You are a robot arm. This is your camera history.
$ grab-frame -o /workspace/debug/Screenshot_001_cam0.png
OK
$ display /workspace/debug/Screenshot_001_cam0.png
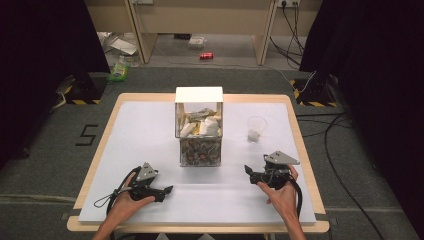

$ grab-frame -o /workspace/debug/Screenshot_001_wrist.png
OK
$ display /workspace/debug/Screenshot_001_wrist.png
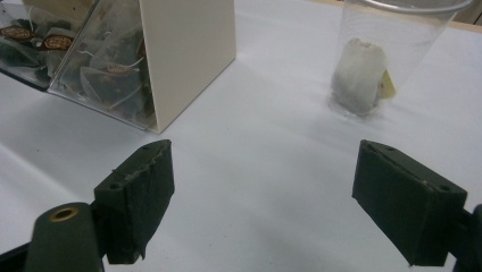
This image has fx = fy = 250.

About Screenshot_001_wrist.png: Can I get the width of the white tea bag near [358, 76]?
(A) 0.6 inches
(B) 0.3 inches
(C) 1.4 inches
(C)
